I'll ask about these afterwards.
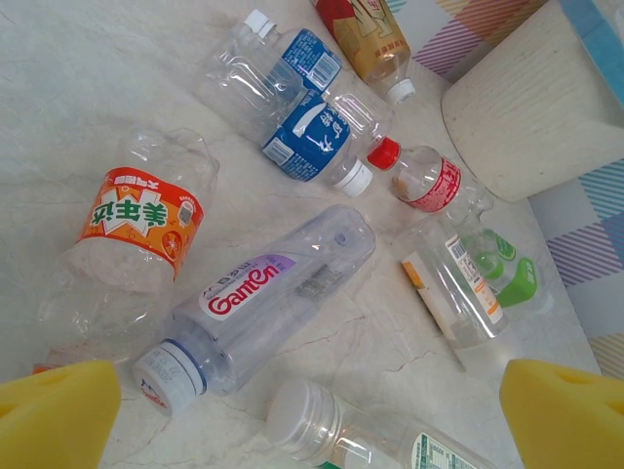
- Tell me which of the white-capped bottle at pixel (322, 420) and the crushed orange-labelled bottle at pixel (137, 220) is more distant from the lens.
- the white-capped bottle
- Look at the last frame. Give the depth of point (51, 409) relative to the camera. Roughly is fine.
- approx. 7 centimeters
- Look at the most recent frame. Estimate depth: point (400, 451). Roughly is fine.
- approx. 22 centimeters
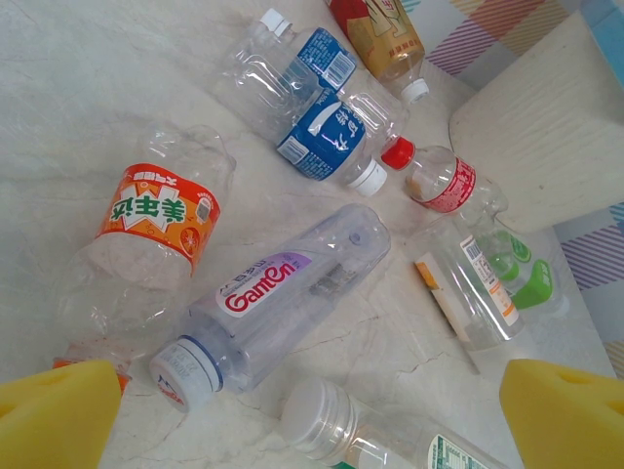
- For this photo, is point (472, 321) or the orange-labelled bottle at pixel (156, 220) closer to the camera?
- the orange-labelled bottle at pixel (156, 220)
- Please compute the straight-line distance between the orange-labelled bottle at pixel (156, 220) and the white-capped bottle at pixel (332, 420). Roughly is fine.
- approx. 14 centimeters
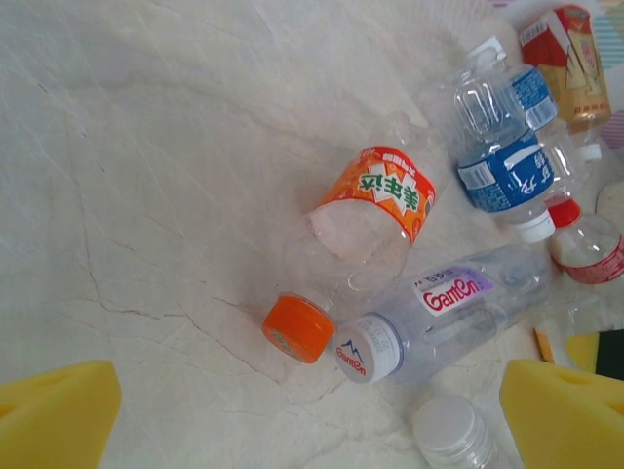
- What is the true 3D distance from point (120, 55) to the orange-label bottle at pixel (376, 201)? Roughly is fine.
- approx. 14 centimeters
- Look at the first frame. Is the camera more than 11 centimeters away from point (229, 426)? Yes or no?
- yes
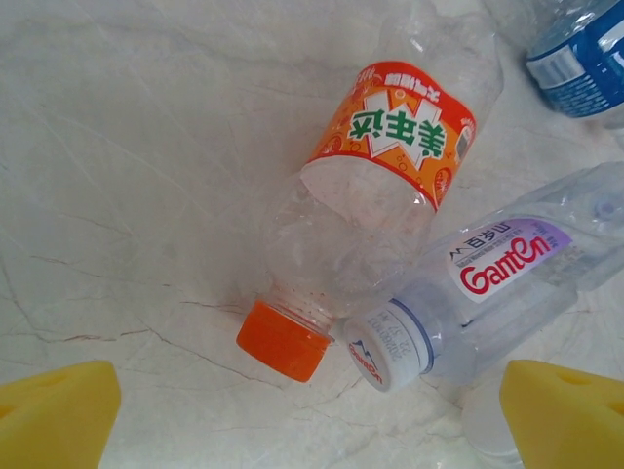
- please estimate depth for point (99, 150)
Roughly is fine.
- approx. 14 centimeters
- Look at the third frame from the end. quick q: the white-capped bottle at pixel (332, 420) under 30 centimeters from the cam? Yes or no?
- yes
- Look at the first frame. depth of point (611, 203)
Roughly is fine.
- approx. 62 centimeters
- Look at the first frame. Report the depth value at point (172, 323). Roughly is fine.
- approx. 19 centimeters
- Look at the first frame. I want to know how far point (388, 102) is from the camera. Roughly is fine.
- approx. 48 centimeters
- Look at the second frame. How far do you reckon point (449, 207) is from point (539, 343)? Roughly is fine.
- approx. 22 centimeters
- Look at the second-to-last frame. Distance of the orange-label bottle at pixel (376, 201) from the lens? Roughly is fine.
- approx. 18 centimeters
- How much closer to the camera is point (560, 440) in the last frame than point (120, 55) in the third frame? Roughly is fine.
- 11 centimeters
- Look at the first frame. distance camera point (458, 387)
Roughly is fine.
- approx. 36 centimeters
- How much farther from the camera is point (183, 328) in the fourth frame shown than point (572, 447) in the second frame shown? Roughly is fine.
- 8 centimeters
